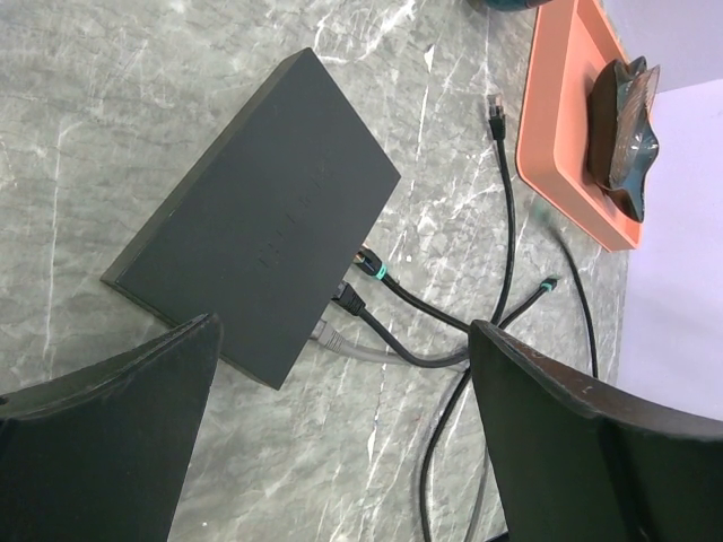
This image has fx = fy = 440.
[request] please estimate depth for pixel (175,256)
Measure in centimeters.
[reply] Pixel (175,256) sits about 19.2 cm away.
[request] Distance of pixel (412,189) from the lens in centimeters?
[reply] It's about 34.3 cm away.
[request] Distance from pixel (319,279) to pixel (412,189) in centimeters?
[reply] Straight line: 13.3 cm.
